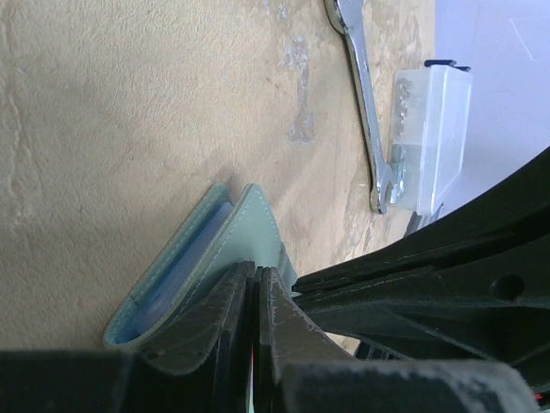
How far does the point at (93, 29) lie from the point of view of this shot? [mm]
Somewhere near 112 mm.

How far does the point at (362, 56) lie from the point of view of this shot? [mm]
Somewhere near 274 mm.

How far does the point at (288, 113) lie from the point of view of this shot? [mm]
Somewhere near 212 mm.

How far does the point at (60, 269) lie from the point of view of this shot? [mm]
Somewhere near 114 mm.

